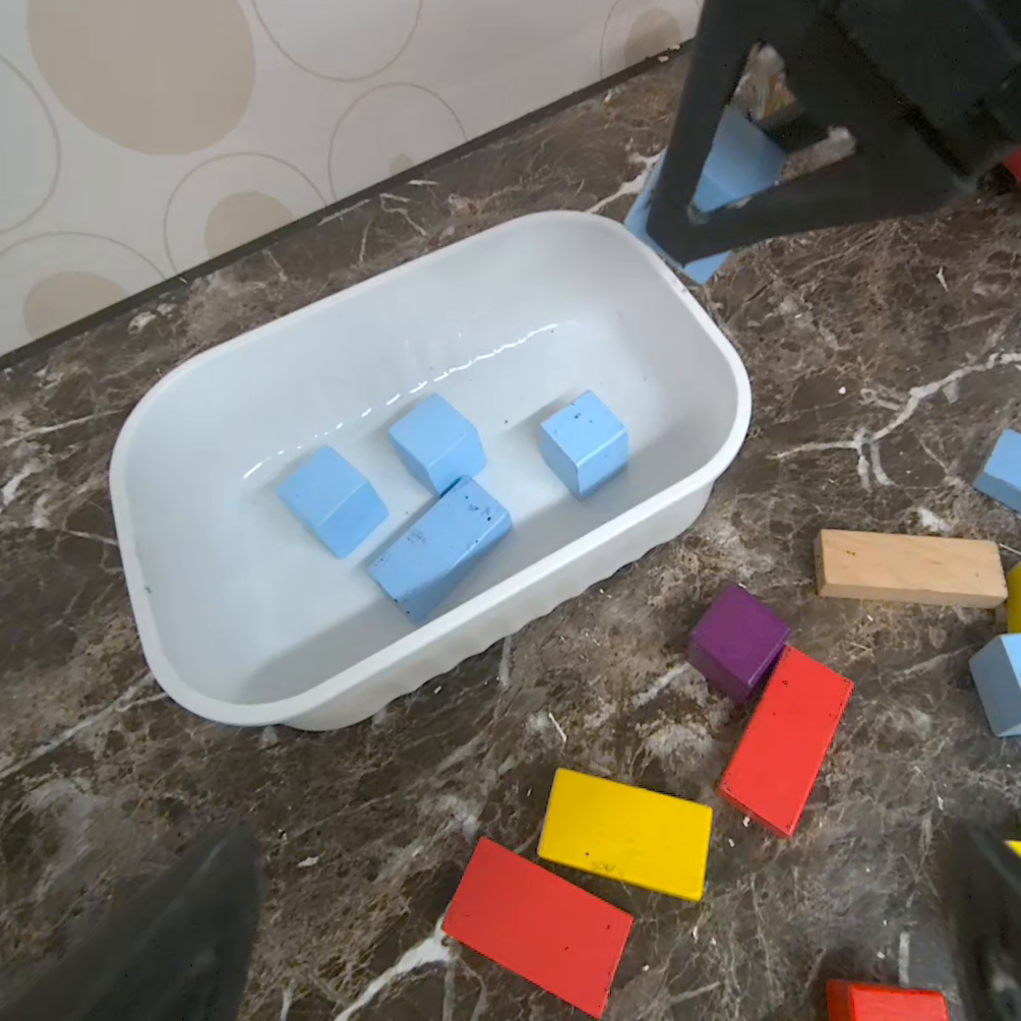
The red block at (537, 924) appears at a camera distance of 23 centimeters.
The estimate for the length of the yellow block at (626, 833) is 6 centimeters.
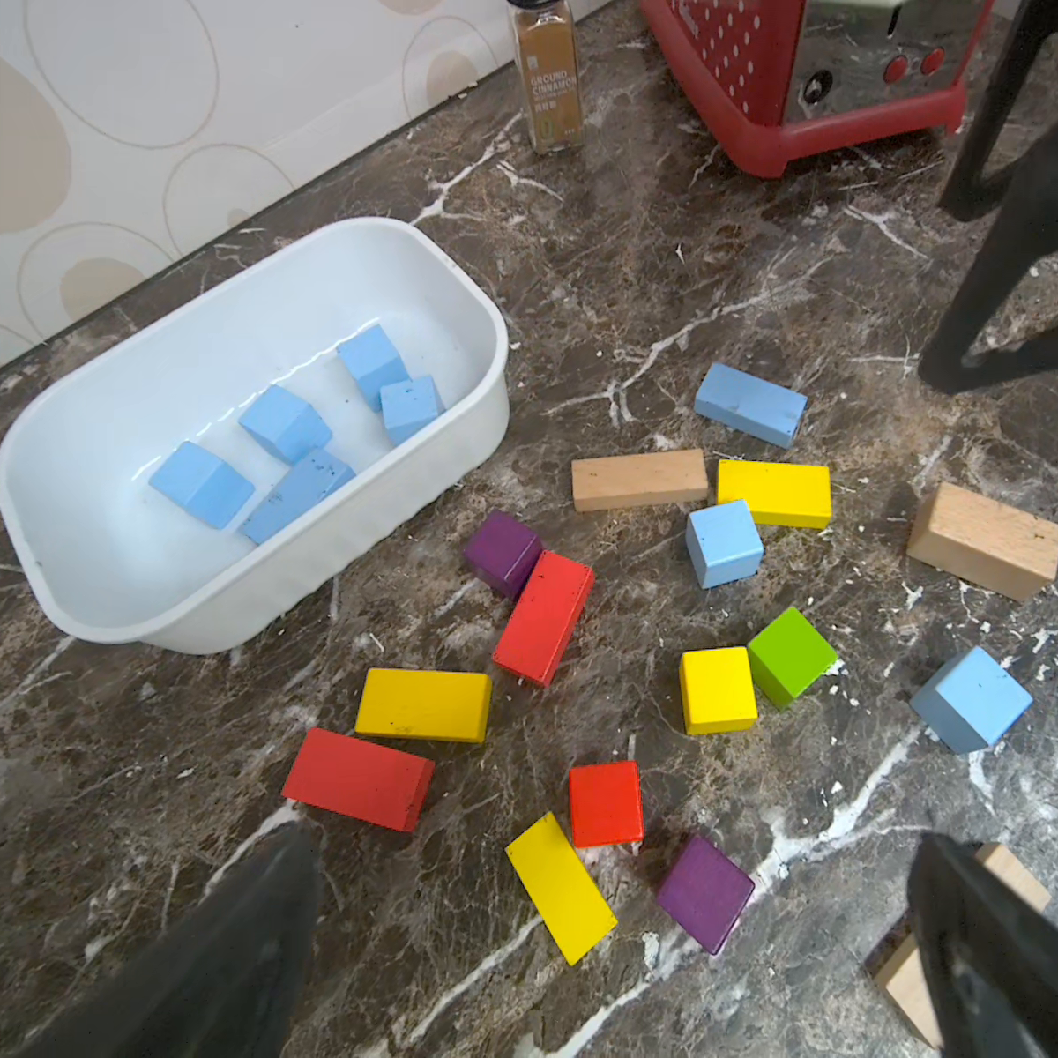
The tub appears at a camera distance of 29 centimeters.
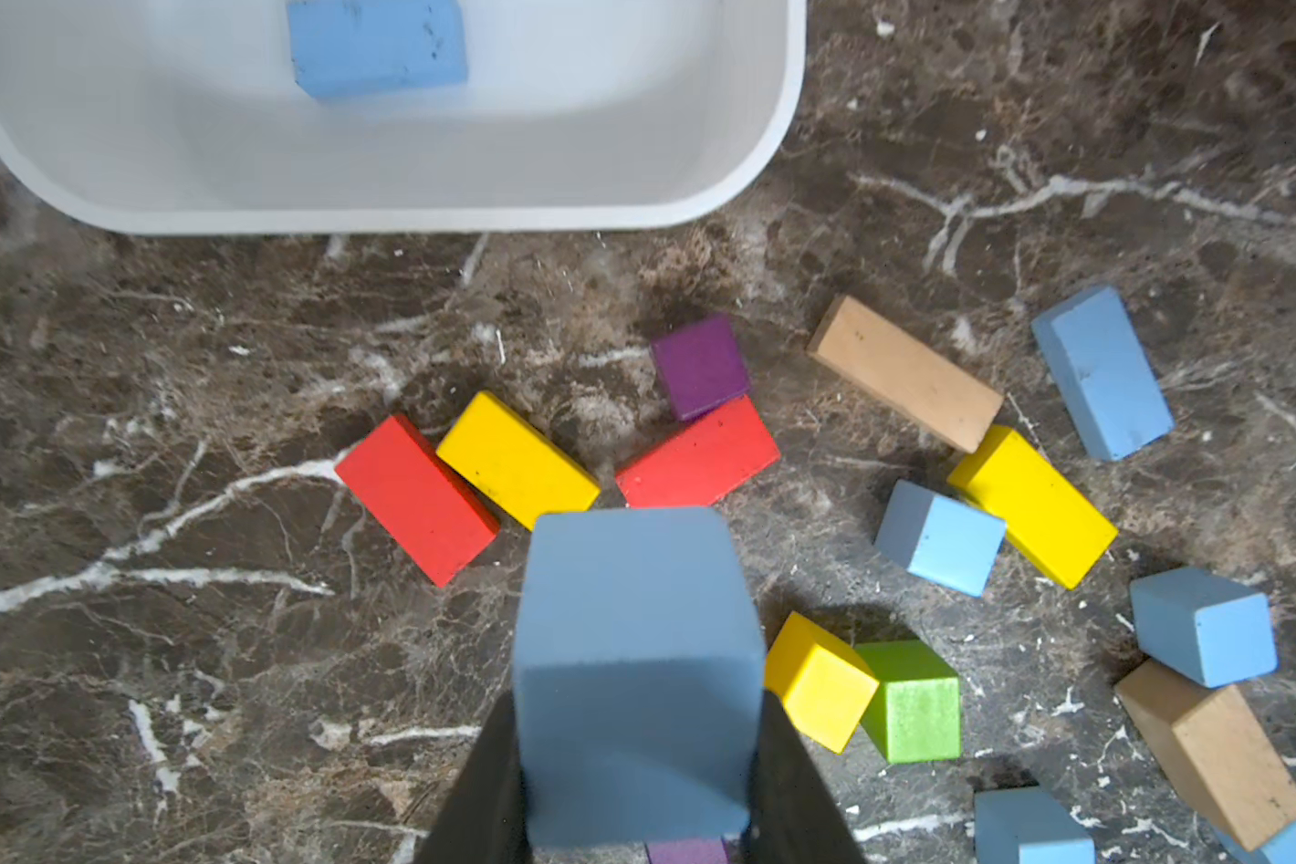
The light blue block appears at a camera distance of 7 centimeters.
